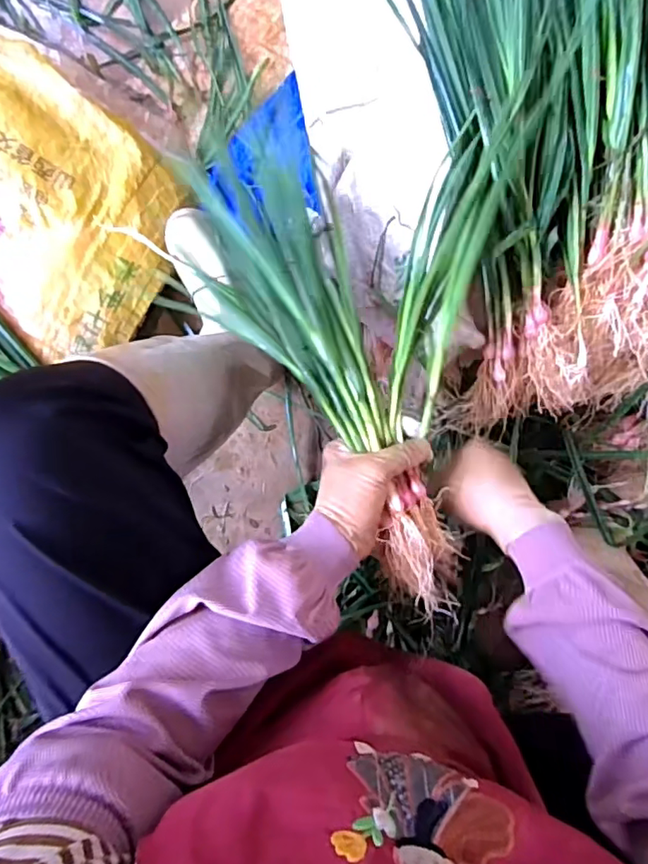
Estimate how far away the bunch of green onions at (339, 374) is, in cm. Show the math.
Opposite edges: (446, 173), (446, 599)
Real span ≈ 36.7 cm
Apparent span = 599 - 173 = 426 px
Focal length ≈ 550 px
Distance = focal length * real span / apparent span = 550 * 36.7 / 426 = 47.4 cm
